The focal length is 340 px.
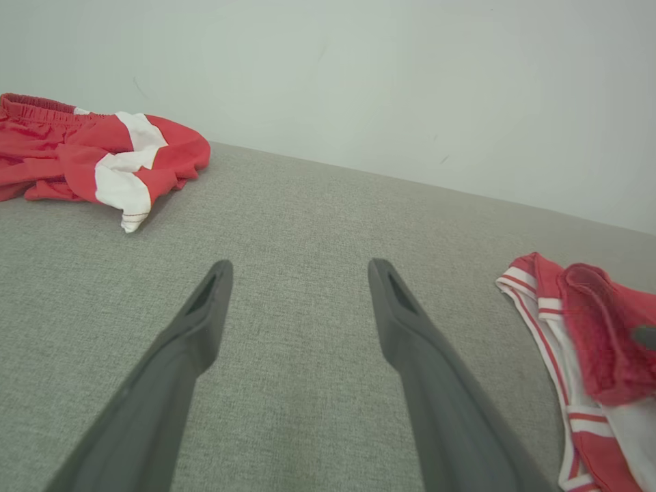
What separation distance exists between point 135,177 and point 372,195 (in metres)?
0.252

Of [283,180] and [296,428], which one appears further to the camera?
[283,180]

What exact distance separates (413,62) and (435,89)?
62 millimetres

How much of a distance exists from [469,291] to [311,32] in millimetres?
496

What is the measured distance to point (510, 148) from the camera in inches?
25.89

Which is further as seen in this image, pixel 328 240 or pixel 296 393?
pixel 328 240

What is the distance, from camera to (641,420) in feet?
0.695

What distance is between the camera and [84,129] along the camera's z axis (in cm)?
31.7

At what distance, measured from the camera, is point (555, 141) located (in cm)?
65.1

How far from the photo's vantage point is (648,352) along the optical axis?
0.698 feet

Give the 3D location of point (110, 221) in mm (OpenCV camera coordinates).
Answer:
(-180, -21, 258)

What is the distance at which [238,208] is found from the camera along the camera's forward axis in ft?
1.020

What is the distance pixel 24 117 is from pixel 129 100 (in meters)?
0.316

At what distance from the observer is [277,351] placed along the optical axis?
20.1 cm

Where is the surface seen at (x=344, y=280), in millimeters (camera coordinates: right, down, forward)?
(12, 27, 258)

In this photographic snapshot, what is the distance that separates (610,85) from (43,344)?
84.8cm

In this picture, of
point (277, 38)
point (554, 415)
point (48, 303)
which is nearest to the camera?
point (48, 303)

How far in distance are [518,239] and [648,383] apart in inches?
7.85

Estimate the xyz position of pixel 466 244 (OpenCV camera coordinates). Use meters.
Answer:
(0.137, -0.001, 0.343)

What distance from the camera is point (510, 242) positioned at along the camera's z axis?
36.9 cm

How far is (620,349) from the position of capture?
222mm

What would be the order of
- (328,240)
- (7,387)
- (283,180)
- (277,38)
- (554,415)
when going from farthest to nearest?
(277,38) > (283,180) > (328,240) > (554,415) > (7,387)

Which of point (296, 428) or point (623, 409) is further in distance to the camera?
point (623, 409)
